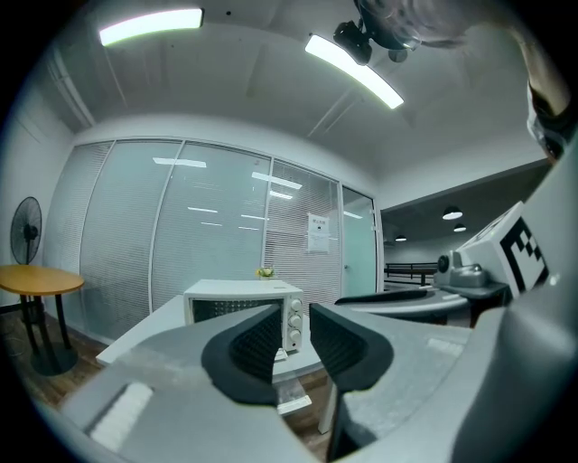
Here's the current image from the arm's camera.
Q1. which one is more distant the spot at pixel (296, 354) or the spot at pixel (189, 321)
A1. The spot at pixel (296, 354), I'd say.

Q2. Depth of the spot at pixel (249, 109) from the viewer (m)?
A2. Close to 1.58 meters.

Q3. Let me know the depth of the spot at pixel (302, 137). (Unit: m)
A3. 1.87 meters or so.

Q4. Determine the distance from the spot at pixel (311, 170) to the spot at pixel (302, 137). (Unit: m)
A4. roughly 0.64 meters

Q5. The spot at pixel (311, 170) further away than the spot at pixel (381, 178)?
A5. no

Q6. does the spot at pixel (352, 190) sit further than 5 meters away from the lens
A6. no

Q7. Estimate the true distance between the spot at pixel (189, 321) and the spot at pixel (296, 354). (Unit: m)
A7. 0.42 meters

